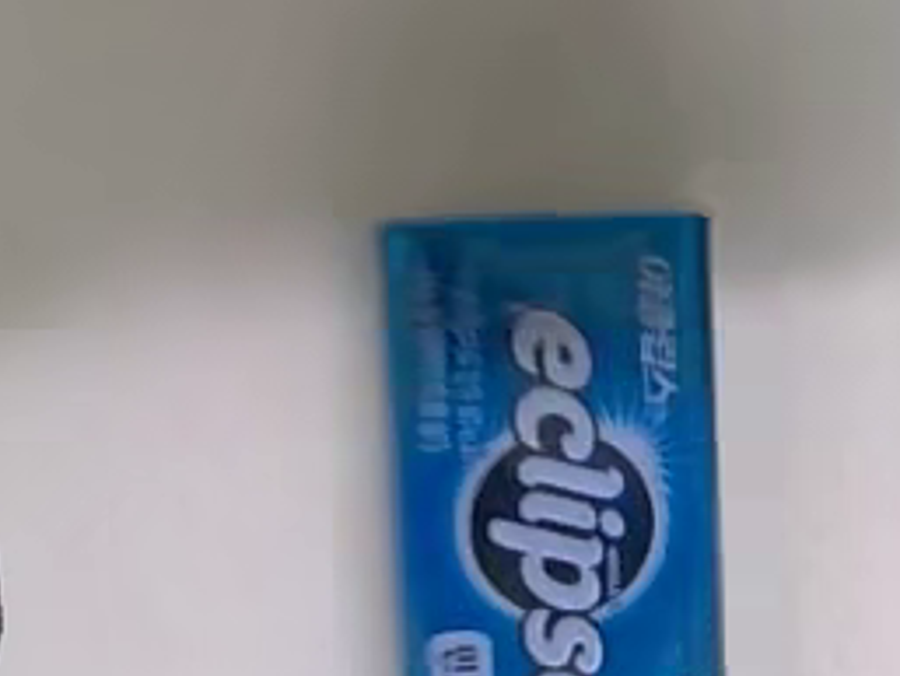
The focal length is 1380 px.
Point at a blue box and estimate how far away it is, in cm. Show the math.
Position in the image: (544, 334)
Edge pixels: (400, 549), (715, 534)
Size in the image = sqrt((715 - 400)^2 + (549 - 534)^2) = 315 px
True size ≈ 3.7 cm
Depth = focal length * true size / size in the image = 1380 * 3.7 / 315 = 16.2 cm
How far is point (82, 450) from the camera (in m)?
0.17
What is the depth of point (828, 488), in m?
0.18
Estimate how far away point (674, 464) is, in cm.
16.2
